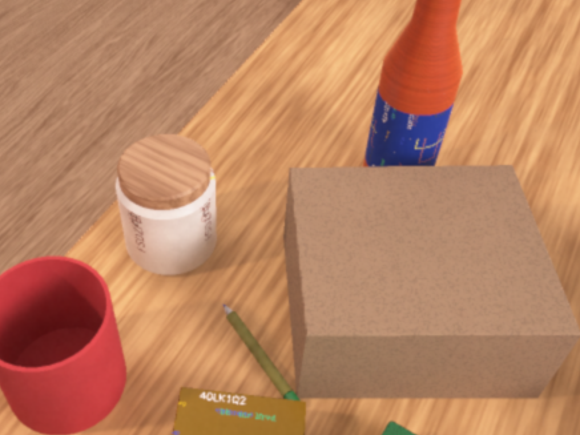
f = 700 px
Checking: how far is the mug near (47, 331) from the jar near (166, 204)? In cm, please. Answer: 14.0
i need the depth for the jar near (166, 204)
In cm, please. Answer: 50.8
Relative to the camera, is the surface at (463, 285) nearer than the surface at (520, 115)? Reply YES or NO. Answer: YES
